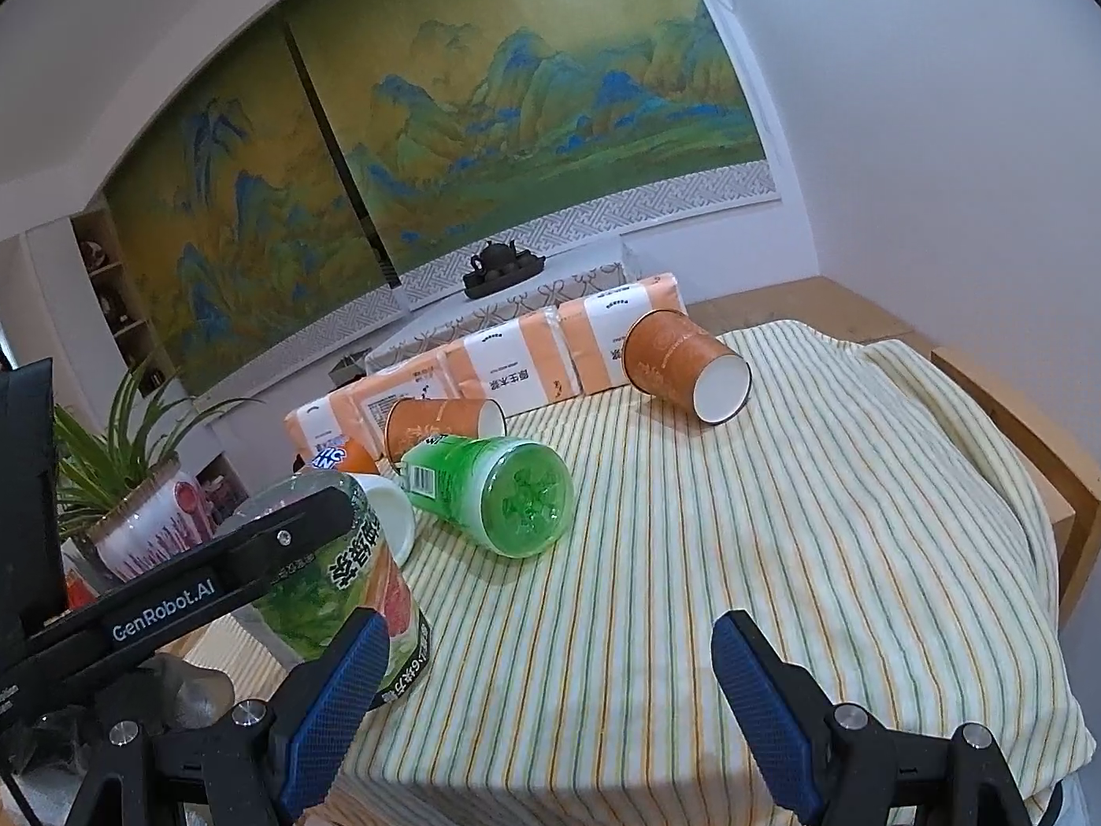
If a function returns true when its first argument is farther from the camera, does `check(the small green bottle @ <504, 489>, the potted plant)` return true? no
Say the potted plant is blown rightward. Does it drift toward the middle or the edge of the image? the middle
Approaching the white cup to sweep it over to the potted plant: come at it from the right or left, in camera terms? right
